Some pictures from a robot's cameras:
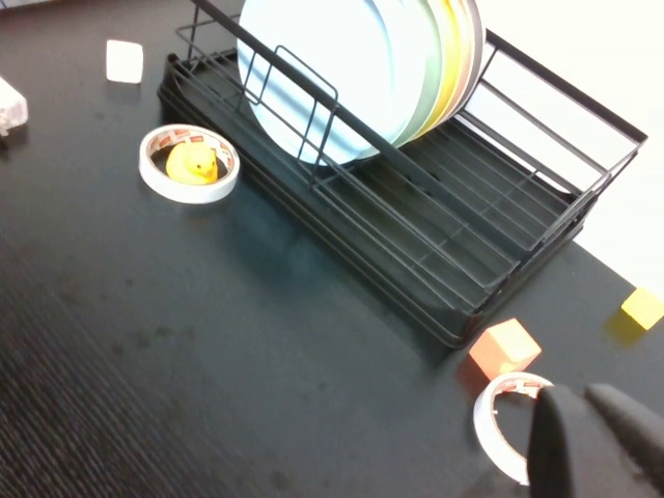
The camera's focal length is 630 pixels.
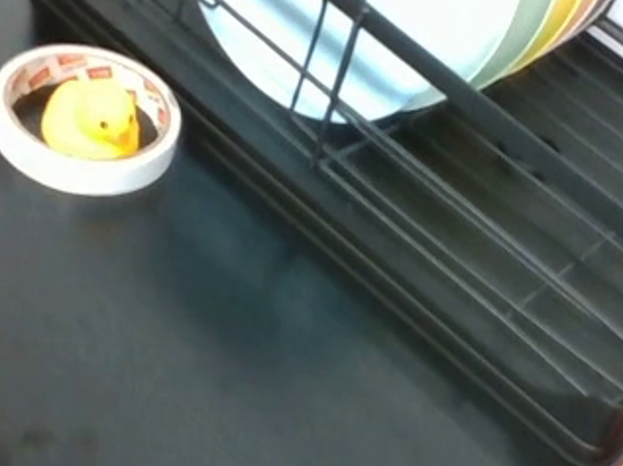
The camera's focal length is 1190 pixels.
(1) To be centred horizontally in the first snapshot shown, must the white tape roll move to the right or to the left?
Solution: Right.
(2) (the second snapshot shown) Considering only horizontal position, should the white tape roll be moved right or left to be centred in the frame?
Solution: Right.
